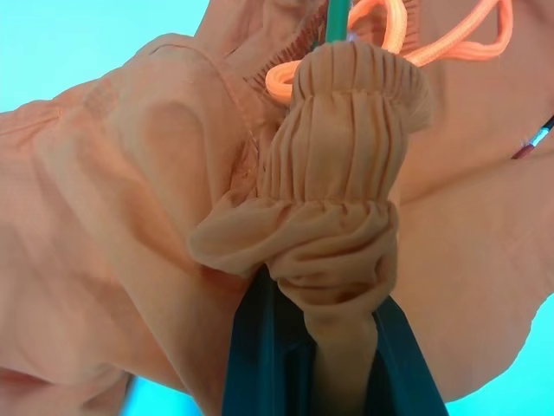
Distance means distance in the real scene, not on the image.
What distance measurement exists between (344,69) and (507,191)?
0.12m

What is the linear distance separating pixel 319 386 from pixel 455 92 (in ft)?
0.48

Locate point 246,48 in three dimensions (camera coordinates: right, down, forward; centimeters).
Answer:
(-1.2, -5.9, 12.3)

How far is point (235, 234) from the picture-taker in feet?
0.22

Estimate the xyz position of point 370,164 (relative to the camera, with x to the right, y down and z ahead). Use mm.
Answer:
(16, -8, 60)

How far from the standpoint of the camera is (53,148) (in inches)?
3.80

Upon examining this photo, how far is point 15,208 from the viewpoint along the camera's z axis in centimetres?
10.4

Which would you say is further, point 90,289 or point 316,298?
point 90,289

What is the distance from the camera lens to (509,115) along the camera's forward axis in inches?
6.08

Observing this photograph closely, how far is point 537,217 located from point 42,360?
0.636 feet

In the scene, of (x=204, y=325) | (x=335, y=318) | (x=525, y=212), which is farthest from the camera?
(x=525, y=212)

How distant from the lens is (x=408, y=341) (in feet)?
0.20

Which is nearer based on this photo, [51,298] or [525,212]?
[51,298]

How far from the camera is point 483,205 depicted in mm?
144

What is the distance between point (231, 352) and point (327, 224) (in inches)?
1.12

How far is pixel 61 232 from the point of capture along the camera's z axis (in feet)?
0.33

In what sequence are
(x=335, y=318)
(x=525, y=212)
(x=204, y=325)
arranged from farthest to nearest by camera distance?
(x=525, y=212), (x=204, y=325), (x=335, y=318)

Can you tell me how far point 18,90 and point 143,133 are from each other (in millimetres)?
176

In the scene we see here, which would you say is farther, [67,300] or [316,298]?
[67,300]

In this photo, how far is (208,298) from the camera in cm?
8.2

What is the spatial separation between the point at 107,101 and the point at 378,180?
8.2cm

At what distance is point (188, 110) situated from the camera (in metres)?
0.09

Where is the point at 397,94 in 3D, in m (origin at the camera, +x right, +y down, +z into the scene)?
(0.022, -0.022, 0.064)
